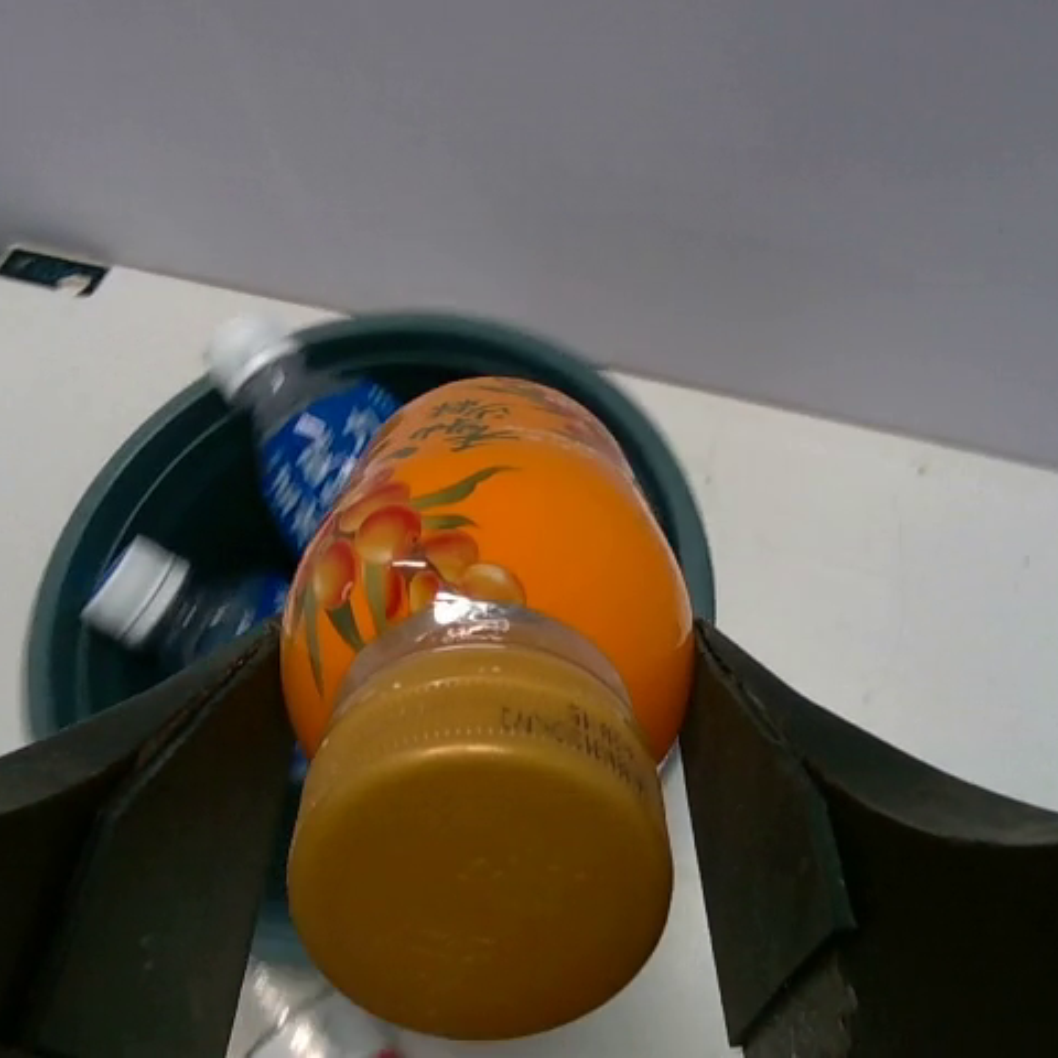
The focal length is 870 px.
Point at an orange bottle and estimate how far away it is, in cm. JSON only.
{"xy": [490, 622], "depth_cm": 10.5}
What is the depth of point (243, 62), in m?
0.487
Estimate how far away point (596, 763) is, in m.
0.084
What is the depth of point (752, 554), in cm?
53.3
